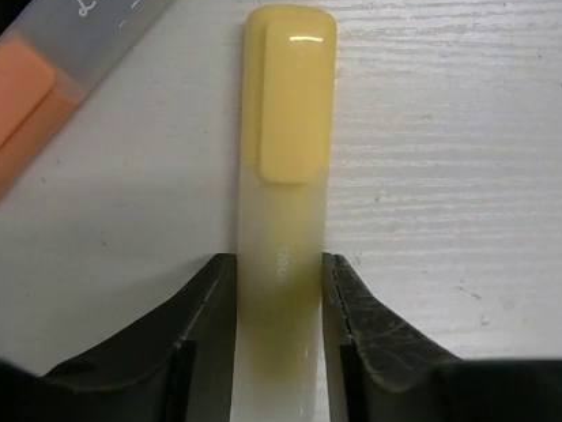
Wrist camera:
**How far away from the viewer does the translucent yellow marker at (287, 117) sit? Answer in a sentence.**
The translucent yellow marker at (287, 117) sits about 13.3 centimetres away.

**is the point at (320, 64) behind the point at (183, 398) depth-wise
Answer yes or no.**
Yes

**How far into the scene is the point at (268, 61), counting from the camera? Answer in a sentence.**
It's 13.1 centimetres away.

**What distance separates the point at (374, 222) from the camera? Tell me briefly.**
Roughly 15.4 centimetres from the viewpoint.

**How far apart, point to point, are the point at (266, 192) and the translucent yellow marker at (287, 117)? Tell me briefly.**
~2.0 centimetres

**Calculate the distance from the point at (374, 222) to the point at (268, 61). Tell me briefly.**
Estimated: 5.5 centimetres.

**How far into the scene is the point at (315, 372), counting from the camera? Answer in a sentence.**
The depth is 15.5 centimetres.

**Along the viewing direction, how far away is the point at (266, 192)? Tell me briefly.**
13.9 centimetres, roughly.

